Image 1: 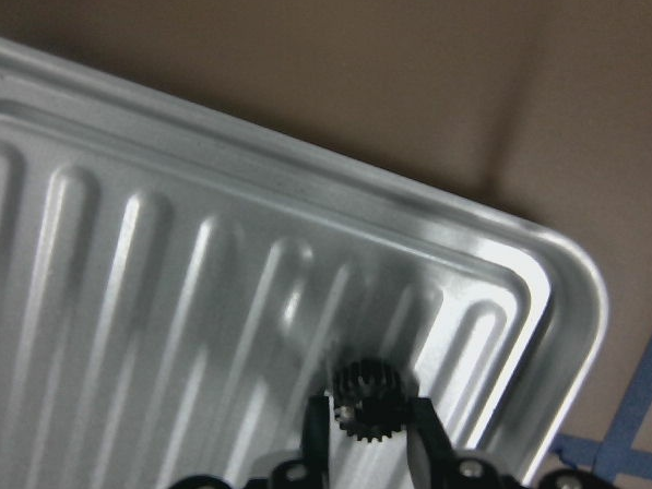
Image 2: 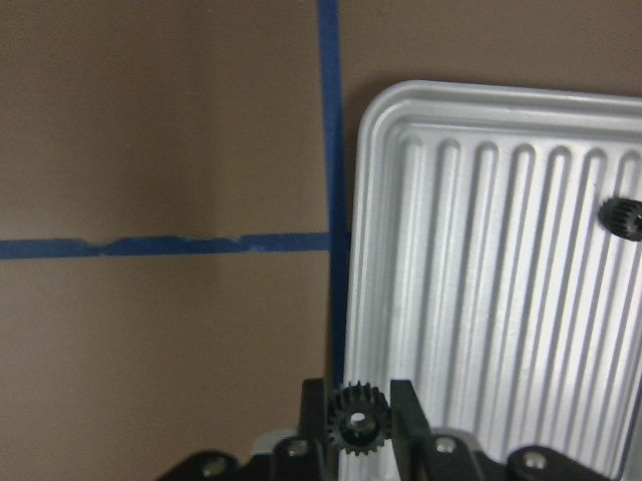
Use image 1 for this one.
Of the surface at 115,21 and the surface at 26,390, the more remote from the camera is the surface at 26,390.
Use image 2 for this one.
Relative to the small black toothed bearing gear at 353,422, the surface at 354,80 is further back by 8.9 centimetres.
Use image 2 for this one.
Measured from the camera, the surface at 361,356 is 27.2 centimetres away.
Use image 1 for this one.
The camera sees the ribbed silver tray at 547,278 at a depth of 14.4 centimetres.
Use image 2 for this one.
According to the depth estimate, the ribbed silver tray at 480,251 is 26.5 centimetres from the camera.
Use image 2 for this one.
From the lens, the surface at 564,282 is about 27.3 centimetres away.
